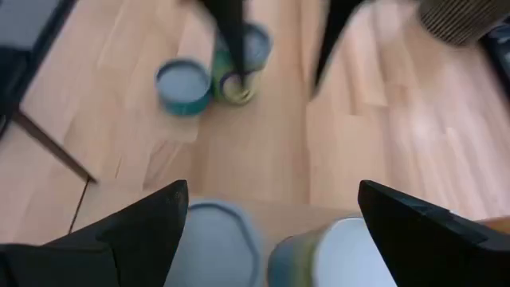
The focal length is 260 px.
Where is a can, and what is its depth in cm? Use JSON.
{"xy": [183, 78], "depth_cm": 30.7}
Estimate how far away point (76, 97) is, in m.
0.30
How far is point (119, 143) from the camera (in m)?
0.28
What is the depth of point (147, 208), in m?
0.08
